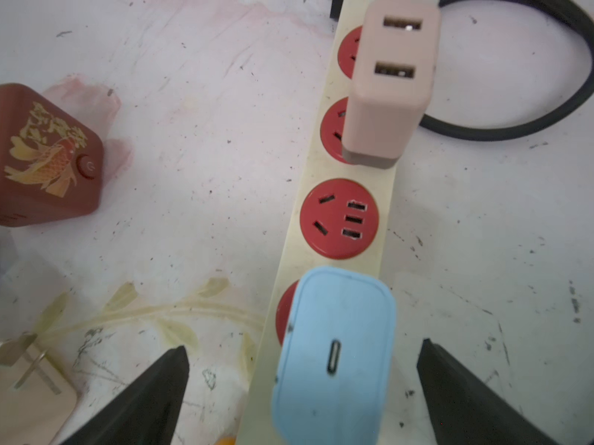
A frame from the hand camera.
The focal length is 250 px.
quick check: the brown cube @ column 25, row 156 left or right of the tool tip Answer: left
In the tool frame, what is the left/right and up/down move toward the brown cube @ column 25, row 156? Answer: 14.1 cm left, then 5.7 cm up
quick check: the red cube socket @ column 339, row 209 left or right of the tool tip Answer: right
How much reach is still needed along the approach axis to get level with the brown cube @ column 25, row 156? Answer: ~6.2 cm
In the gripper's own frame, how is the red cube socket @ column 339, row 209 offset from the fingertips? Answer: 1.8 cm right, then 3.9 cm up, then 4.4 cm forward
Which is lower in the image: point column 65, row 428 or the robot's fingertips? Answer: point column 65, row 428
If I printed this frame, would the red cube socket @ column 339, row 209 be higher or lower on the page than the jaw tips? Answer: higher
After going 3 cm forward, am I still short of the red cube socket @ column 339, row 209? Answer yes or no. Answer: yes
